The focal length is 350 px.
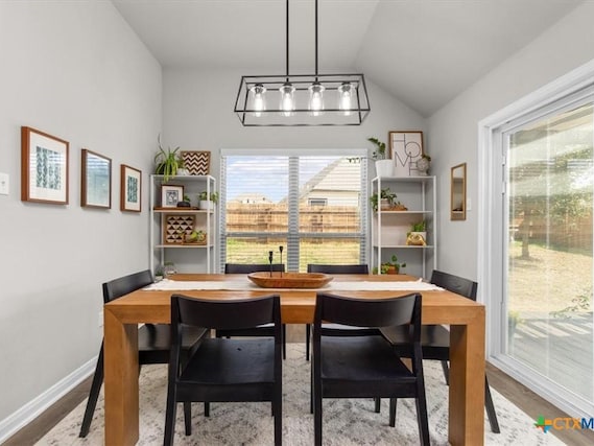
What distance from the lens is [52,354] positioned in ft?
6.76

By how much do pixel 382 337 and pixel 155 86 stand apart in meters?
3.35

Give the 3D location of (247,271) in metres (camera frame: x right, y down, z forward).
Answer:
(-0.37, 0.36, 2.62)

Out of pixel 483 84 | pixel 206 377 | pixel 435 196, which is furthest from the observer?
pixel 435 196

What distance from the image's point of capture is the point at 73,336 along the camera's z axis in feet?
7.44

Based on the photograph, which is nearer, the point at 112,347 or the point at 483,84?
the point at 112,347

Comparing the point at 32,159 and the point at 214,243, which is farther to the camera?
the point at 214,243

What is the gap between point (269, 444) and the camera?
1668 mm

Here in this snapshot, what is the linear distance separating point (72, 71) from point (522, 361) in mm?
3691

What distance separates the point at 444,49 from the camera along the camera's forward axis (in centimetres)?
278

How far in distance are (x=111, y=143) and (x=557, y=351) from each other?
11.4ft

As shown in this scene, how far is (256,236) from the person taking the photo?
13.1 ft

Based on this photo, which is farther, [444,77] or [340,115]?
[340,115]

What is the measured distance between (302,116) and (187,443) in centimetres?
337

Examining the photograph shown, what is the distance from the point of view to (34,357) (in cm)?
191

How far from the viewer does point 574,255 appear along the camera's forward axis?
2.08 m

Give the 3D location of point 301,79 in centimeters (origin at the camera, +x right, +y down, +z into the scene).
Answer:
(4, -158, 382)

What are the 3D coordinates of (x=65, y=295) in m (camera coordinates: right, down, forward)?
(-1.48, 0.46, 2.17)

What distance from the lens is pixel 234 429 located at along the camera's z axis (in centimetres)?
178

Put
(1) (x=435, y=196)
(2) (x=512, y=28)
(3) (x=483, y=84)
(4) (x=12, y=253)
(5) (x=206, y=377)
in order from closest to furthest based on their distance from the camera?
(5) (x=206, y=377) → (4) (x=12, y=253) → (2) (x=512, y=28) → (3) (x=483, y=84) → (1) (x=435, y=196)

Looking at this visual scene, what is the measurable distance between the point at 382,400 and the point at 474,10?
2.56 metres

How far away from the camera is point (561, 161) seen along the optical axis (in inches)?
86.4

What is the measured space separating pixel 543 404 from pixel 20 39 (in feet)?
11.8
